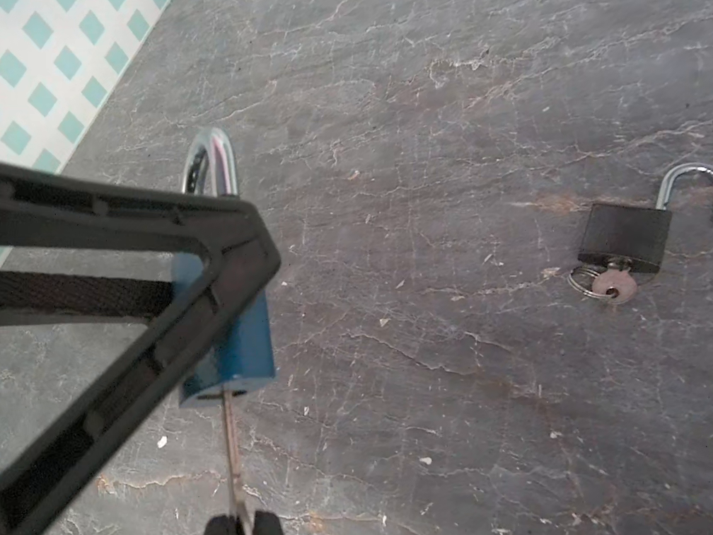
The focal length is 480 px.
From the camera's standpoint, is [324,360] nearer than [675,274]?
No

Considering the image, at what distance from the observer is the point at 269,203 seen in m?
0.371

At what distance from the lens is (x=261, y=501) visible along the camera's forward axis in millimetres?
265

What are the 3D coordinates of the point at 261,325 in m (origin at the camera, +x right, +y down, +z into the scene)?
(-0.020, 0.011, 0.097)

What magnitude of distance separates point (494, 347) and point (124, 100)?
49.7cm

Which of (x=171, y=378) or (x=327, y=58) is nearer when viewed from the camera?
(x=171, y=378)

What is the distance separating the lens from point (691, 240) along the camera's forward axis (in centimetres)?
26.9

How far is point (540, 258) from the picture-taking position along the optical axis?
28.6 centimetres

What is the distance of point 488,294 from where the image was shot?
285 mm

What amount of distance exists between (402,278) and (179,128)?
0.979 feet

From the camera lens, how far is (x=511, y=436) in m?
0.248

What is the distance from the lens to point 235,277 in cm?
8.8

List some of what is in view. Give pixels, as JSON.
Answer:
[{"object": "key", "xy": [230, 453]}]

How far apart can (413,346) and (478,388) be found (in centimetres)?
3.9

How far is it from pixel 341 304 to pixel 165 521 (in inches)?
6.67

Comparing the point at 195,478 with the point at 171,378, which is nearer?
the point at 171,378

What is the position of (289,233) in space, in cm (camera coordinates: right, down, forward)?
(-5.2, -2.3, 35.0)

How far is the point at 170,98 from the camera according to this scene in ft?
1.633
